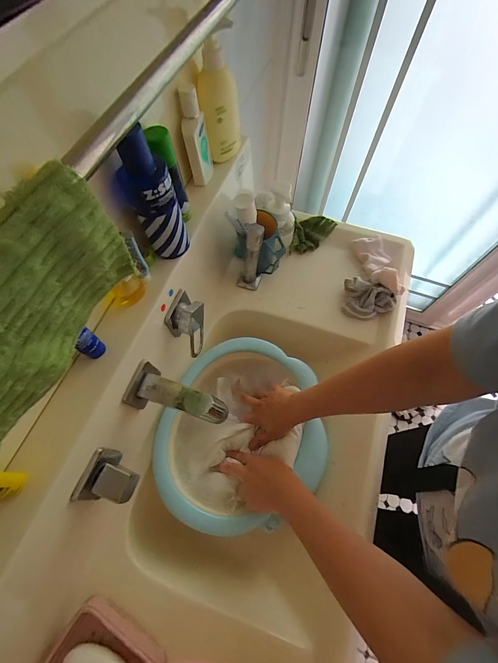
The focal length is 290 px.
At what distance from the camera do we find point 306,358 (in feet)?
2.061

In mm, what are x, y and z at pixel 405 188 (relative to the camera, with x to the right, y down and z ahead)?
(719, -661, 1347)

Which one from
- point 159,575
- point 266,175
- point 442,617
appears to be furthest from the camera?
point 266,175

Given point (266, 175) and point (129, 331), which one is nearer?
point (129, 331)

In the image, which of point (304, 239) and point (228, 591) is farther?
point (304, 239)

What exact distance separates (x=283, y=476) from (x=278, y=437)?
8.6 centimetres

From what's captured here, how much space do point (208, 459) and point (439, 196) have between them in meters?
1.610

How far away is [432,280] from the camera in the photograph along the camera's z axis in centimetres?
124.4

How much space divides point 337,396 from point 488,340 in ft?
0.597

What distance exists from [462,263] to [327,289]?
34.34 inches

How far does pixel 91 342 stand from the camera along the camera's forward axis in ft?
1.110

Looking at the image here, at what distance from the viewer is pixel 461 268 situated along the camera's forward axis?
1166mm

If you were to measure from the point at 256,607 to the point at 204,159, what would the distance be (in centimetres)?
66.9

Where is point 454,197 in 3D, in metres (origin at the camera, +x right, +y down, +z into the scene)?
(1.018, -0.666, 1.449)

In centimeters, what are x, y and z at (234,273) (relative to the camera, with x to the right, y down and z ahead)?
(-3.2, -13.1, 65.7)

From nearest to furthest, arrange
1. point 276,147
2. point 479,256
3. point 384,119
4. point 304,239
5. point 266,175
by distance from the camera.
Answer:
point 304,239
point 384,119
point 479,256
point 276,147
point 266,175

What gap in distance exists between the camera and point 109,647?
1.187 feet

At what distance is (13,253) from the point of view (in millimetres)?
168

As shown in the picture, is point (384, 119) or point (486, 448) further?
point (384, 119)

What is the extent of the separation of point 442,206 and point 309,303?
1.370m

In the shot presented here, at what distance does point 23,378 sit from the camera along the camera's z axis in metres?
0.198

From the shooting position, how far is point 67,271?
0.686ft

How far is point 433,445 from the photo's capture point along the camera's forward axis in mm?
465
